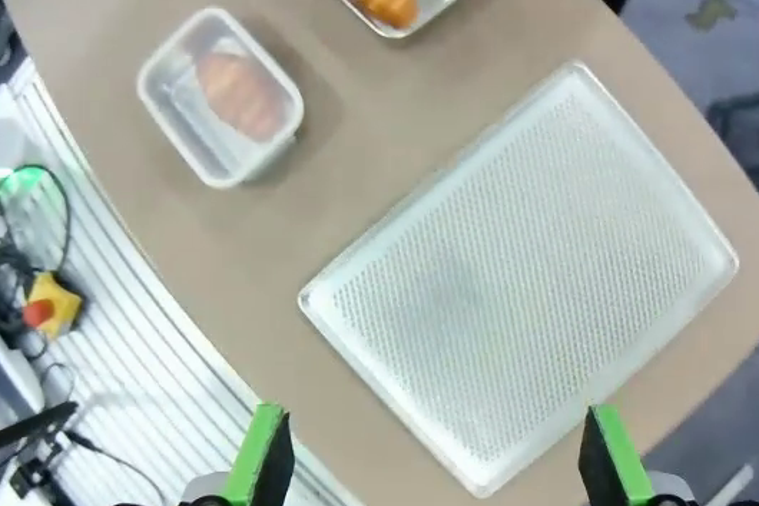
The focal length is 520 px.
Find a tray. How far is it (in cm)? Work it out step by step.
Position in the image: (520, 275)
Opposite edges: (436, 180), (616, 388)
Size in the image = sqrt((616 - 436)^2 + (388 - 180)^2) = 275 px
Actual size: about 30.2 cm
Distance = focal length * actual size / size in the image = 520 * 30.2 / 275 = 57.1 cm
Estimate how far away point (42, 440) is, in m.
0.702
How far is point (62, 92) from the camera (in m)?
0.544
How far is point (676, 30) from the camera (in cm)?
140.5
